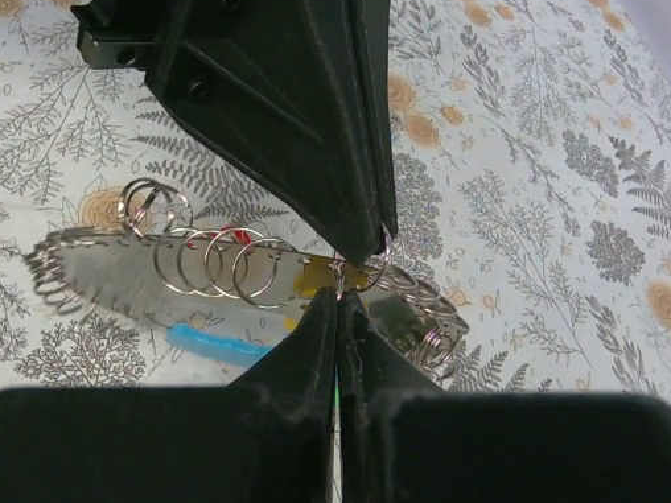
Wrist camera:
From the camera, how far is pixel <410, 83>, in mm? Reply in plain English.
Relative to the camera, pixel <410, 83> sits at a depth of 428 mm.
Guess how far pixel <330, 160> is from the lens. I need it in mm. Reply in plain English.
The z-distance from the camera to pixel <330, 160> is 142 mm.
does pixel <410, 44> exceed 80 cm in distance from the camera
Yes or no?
no
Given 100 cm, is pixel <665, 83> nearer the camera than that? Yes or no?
yes
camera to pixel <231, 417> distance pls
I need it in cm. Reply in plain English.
Pixel <231, 417> appears at a camera distance of 3 cm.
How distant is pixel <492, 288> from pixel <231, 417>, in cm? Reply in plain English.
The straight-line distance between pixel <231, 417> and pixel <492, 288> is 36 cm.
